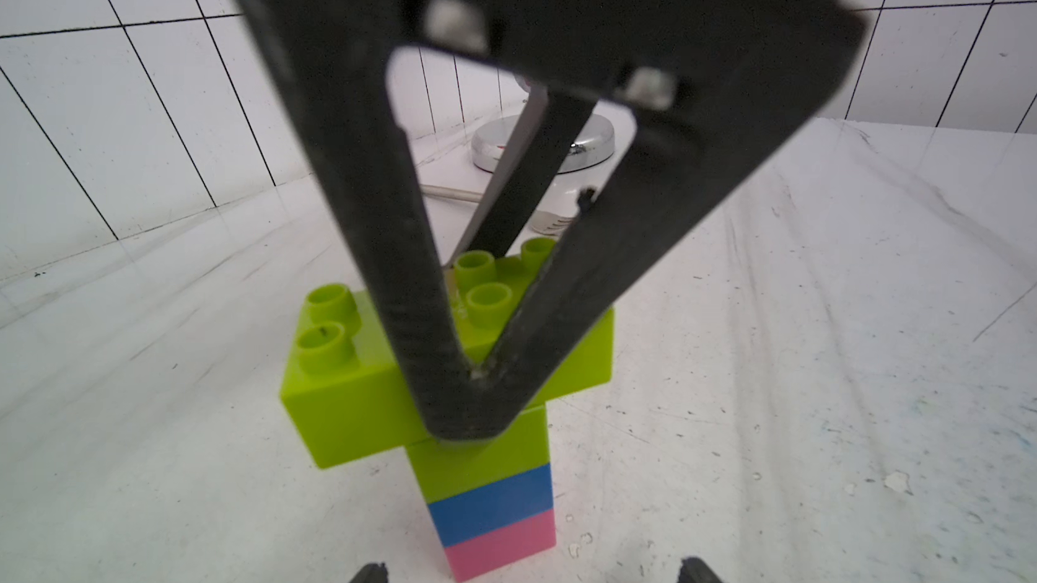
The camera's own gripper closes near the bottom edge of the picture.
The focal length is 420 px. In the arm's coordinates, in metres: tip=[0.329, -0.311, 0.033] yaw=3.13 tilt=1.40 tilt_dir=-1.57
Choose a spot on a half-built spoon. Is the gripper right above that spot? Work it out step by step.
Half-built spoon: at (490, 500)
Spot straight below the gripper: (524, 576)
Error right in the image ~ -0.007 m
Error up in the image ~ 0.013 m
Image right, in the arm's axes = (cos(yaw), sin(yaw)) = (cos(3.13), sin(3.13)) = (-1.000, 0.012)
Image up, in the arm's axes = (-sin(yaw), cos(yaw)) = (-0.012, -1.000)
Move = error right * image right + error up * image up = -0.007 * (-1.000, 0.012) + 0.013 * (-0.012, -1.000) = (0.007, -0.013) m
New position = tip + move = (0.329, -0.311) + (0.007, -0.013) = (0.336, -0.324) m
Length of the move = sqrt(0.007**2 + (-0.013)**2) = 0.015 m
Lined up (within 0.02 m)? 0.015 < 0.02, so yes
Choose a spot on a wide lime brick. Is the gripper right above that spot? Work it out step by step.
Wide lime brick: at (352, 392)
Spot straight below the gripper: (524, 576)
Error right in the image ~ -0.025 m
Error up in the image ~ 0.006 m
Image right, in the arm's axes = (cos(yaw), sin(yaw)) = (cos(3.13), sin(3.13)) = (-1.000, 0.012)
Image up, in the arm's axes = (-sin(yaw), cos(yaw)) = (-0.012, -1.000)
Move = error right * image right + error up * image up = -0.025 * (-1.000, 0.012) + 0.006 * (-0.012, -1.000) = (0.025, -0.006) m
New position = tip + move = (0.329, -0.311) + (0.025, -0.006) = (0.354, -0.317) m
Length of the move = sqrt(0.025**2 + (-0.006)**2) = 0.026 m
Lined up (within 0.02 m)? 0.026 >= 0.02, so no
